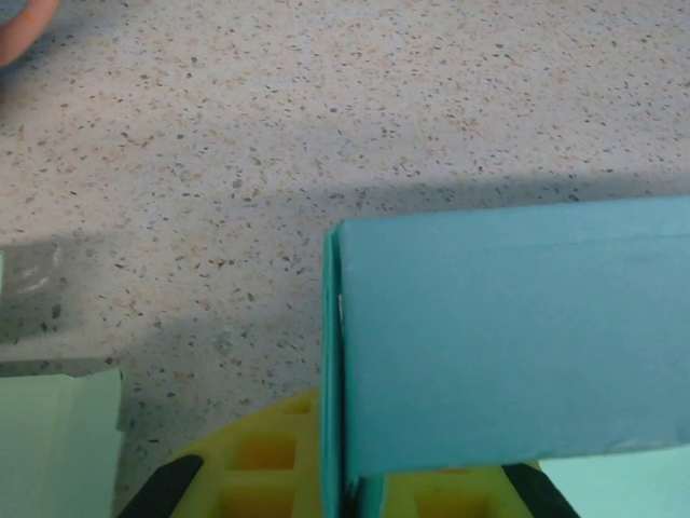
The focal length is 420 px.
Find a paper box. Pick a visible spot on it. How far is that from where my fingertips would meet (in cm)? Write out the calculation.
Where the fingertips would meet: at (350, 412), depth ≈ 9.3 cm
Paper box: at (501, 337), depth ≈ 5.4 cm
Forward = object depth − fingertip depth = 5.4 − 9.3 = -3.9 cm
Right of the fingertips ≈ 1.9 cm
Down from the fingertips ≈ -2.4 cm
Distance = √(forward² + right² + down²) = √((-3.9)² + 1.9² + (-2.4)²) = 5.0 cm
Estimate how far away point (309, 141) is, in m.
0.199
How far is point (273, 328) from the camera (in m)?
0.157
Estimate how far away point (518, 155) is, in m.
0.203
